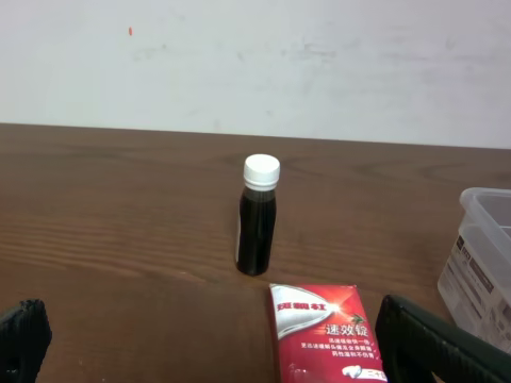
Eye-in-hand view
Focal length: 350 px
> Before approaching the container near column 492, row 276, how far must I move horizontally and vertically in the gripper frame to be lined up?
20.4 centimeters right and 8.8 centimeters down
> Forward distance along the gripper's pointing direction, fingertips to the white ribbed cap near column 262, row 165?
19.8 centimeters
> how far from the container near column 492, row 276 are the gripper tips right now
25.3 centimeters
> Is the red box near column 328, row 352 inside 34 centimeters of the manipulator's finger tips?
yes
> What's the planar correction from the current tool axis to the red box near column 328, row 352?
8.2 centimeters right and 12.3 centimeters down
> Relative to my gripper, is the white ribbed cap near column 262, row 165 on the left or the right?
right
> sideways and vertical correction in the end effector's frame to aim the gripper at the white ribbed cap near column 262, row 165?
4.8 centimeters right and 3.5 centimeters down
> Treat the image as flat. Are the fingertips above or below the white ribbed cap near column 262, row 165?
below
